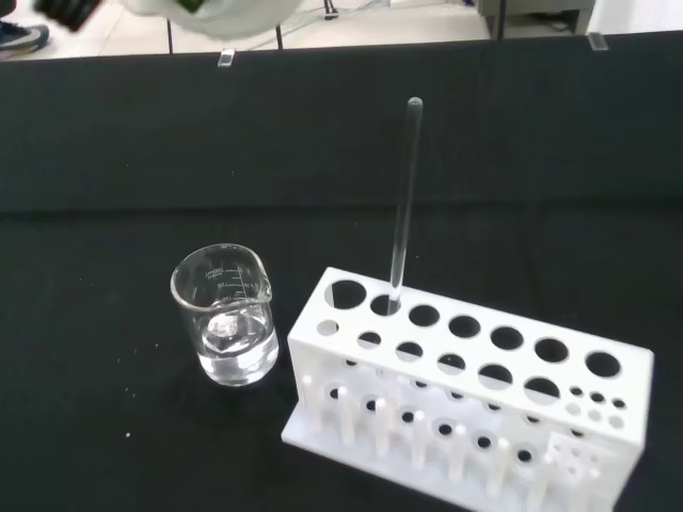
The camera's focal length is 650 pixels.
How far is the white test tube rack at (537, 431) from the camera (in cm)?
41.0
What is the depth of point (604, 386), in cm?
40.0
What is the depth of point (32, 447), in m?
0.496
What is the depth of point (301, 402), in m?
0.500
